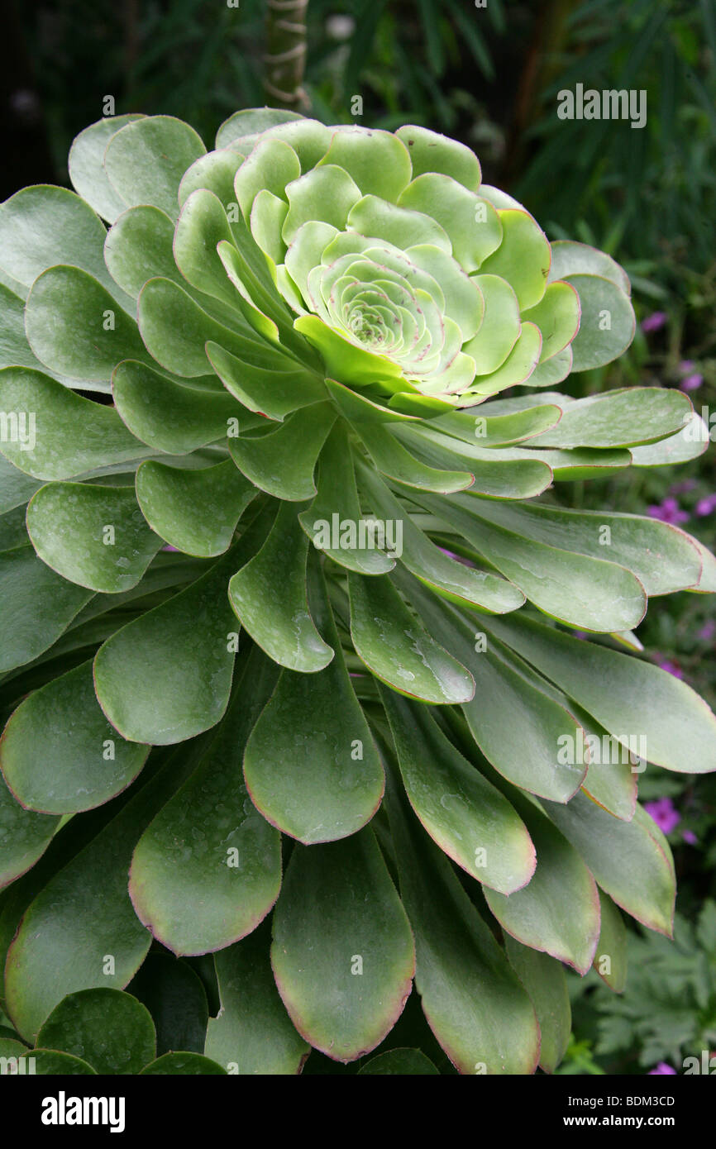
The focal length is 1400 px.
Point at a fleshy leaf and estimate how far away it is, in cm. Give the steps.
Position in the image: (212, 842)
Edge pixels: (184, 953), (255, 654)
Span in pixels = sqrt((255 - 184)^2 + (953 - 654)^2) = 307 px
True span ≈ 13.0 cm
Distance from the camera = focal length * true span / span in pixels = 1400 * 13.0 / 307 = 59.3 cm
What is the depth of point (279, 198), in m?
0.64
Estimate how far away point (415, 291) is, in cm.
65.3
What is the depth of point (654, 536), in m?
0.69
